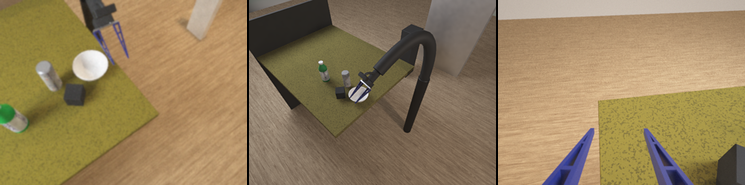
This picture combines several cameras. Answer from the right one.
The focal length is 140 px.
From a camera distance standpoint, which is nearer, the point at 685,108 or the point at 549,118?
the point at 685,108

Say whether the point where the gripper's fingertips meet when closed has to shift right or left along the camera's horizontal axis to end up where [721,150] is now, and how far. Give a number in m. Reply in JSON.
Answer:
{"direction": "right", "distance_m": 0.190}

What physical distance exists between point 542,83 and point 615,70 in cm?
92.0

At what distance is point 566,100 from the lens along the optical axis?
1.54 metres

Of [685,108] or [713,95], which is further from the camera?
[713,95]

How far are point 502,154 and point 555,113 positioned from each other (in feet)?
1.61

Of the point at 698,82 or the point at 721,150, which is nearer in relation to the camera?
the point at 721,150

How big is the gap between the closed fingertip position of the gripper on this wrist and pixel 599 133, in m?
0.16

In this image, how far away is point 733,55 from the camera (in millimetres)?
2281

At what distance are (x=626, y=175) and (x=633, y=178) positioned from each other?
0.037 feet

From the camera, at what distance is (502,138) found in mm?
1198

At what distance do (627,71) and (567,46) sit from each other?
1.31 meters

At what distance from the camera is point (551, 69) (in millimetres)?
1995

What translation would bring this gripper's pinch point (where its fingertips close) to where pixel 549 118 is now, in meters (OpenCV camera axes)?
(-0.679, 0.207, 1.208)

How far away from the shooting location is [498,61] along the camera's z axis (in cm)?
214.9

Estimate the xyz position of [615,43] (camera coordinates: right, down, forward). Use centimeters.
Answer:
(-10.4, -91.2, 264.8)

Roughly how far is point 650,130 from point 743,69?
7.736 ft

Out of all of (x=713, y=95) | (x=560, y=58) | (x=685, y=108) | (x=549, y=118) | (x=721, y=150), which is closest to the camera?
(x=721, y=150)

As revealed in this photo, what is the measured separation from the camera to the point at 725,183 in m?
0.20

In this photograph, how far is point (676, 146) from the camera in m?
0.28

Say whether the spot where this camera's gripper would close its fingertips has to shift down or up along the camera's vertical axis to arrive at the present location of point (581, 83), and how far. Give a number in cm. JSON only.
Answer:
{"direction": "up", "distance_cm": 14.5}

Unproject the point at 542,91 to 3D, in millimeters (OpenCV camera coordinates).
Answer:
(-909, -7, 1637)

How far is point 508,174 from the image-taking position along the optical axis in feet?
3.25

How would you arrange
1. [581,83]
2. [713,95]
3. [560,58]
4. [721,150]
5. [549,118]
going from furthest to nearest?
[560,58]
[581,83]
[549,118]
[713,95]
[721,150]

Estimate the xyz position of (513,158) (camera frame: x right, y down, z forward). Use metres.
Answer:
(-0.813, 0.497, 1.073)

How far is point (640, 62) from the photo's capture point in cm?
211.6

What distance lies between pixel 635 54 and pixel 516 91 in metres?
1.71
